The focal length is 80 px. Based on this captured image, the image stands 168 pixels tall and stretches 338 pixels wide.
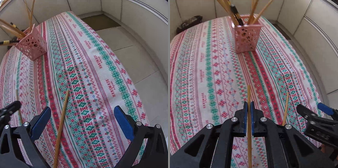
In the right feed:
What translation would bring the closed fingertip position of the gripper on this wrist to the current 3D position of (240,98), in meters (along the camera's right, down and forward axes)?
(-0.024, -0.003, 0.047)

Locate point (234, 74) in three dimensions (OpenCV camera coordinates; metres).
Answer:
(-0.049, -0.024, 0.196)

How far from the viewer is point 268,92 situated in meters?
0.19

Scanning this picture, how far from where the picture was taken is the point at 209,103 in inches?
6.34

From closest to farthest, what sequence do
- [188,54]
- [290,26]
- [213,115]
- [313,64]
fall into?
[213,115] < [188,54] < [313,64] < [290,26]

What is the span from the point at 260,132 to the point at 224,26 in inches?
15.38

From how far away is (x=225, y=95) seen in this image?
174 mm

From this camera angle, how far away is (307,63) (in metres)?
0.69

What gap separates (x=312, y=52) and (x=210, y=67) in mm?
860

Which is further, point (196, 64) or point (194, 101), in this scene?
point (196, 64)

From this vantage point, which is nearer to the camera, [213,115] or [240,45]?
[213,115]

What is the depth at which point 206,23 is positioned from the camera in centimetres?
26.8

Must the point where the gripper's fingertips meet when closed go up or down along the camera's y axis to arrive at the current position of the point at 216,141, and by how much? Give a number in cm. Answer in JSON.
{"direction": "down", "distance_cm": 1.8}

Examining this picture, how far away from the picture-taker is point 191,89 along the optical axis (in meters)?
0.16

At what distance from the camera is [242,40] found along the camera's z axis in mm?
195

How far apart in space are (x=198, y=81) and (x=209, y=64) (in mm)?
55

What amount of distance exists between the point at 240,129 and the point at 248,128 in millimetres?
49

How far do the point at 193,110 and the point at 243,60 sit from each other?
0.19 m

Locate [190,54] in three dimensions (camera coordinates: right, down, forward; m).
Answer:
(-0.217, -0.104, 0.197)

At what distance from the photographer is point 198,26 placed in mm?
253

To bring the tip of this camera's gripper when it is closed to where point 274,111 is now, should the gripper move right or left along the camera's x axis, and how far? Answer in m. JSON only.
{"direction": "right", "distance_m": 0.056}

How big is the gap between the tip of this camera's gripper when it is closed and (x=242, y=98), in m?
0.05

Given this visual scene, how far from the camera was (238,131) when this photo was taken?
6.2 centimetres

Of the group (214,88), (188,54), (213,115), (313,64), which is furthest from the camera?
(313,64)

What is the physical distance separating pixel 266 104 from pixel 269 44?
20.5cm

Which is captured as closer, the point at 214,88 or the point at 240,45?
the point at 214,88

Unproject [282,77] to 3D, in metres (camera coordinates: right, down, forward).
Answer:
(0.078, -0.020, 0.211)
